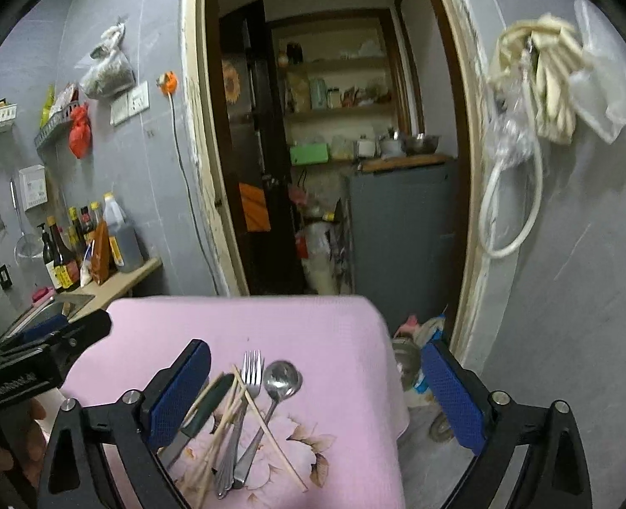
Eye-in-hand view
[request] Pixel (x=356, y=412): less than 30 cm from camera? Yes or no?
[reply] yes
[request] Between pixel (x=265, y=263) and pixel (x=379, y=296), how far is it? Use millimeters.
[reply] 760 mm
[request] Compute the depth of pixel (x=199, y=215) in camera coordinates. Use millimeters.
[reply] 656 mm
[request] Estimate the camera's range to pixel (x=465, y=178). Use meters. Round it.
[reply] 0.61 m
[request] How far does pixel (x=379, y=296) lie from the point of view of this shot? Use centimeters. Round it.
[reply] 110 cm
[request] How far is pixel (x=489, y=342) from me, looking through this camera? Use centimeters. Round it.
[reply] 68 cm
